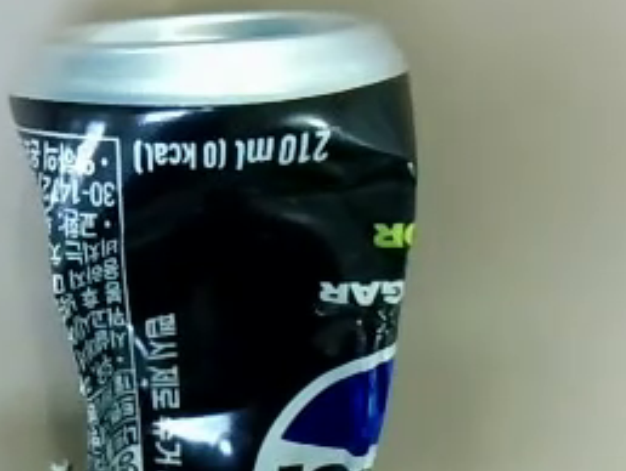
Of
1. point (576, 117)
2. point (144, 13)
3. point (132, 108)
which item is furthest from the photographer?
point (576, 117)

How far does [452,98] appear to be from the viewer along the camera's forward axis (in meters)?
0.147

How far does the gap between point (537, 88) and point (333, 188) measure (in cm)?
6.6

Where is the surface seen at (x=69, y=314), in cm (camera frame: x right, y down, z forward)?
(-2.9, 0.9, 10.3)

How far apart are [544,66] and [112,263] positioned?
86 mm

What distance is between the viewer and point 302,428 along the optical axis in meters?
0.107

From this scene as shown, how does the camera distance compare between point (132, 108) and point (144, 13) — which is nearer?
point (132, 108)

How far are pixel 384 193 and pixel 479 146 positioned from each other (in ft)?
0.179

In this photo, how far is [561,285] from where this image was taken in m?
0.162

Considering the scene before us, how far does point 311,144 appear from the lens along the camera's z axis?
0.096 meters

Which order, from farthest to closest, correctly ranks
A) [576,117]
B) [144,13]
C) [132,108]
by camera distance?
[576,117] → [144,13] → [132,108]

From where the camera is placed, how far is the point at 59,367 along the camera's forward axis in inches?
5.82

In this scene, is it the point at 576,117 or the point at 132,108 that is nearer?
the point at 132,108

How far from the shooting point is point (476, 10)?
0.468 ft

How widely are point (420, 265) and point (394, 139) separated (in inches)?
2.27

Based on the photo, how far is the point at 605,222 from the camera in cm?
16.0

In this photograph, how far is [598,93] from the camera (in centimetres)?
15.2

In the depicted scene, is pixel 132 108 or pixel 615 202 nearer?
pixel 132 108

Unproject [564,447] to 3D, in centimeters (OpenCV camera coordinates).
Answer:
(5.3, 4.3, 17.6)

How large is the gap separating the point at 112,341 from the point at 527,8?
8.9cm

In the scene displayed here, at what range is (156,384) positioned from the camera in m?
0.102

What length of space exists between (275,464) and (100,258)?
0.034m

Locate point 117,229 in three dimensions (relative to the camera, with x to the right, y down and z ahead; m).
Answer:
(-0.022, -0.001, 0.097)
